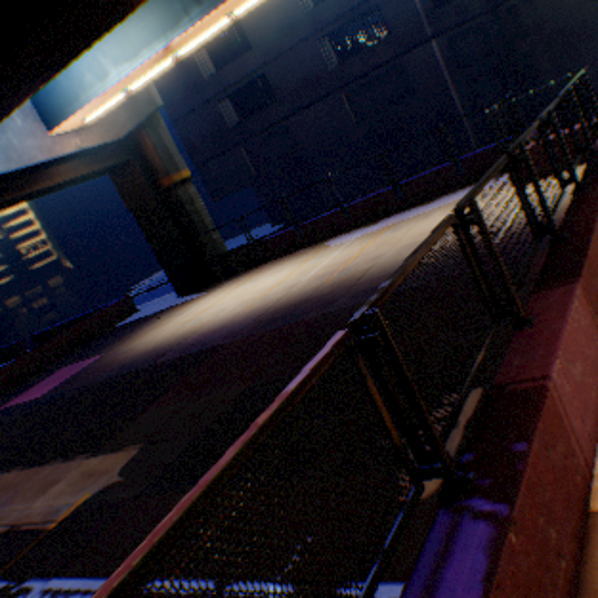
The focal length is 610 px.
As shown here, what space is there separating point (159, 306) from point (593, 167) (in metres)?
22.3

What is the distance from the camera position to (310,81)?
32941mm

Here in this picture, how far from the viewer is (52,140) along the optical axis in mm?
21570

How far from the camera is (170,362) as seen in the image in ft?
53.4

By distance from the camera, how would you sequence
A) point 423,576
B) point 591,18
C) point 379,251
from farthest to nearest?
point 591,18, point 379,251, point 423,576

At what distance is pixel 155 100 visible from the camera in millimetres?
25931

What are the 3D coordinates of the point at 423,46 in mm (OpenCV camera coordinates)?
(6062, -12216, 29386)

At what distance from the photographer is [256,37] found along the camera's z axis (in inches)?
1315

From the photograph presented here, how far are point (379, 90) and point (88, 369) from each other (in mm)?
20236

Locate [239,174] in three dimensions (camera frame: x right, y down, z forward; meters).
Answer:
(-3.54, -7.61, 37.71)

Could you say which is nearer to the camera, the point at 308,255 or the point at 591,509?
the point at 591,509

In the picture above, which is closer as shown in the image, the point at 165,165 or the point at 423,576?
the point at 423,576

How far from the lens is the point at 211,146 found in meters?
37.8

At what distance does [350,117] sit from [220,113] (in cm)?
841

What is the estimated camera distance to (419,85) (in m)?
30.2

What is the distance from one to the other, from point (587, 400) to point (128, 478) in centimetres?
707

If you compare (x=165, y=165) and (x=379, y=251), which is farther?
(x=165, y=165)

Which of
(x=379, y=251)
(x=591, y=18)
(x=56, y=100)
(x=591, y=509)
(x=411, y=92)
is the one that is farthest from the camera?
(x=411, y=92)

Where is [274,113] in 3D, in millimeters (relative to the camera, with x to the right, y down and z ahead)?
(-1332, -10511, 34824)

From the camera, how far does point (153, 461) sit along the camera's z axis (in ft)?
32.3

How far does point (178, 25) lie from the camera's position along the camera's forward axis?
56.9 ft

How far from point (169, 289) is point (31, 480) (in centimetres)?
2716

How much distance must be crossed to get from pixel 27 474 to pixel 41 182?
43.0 feet
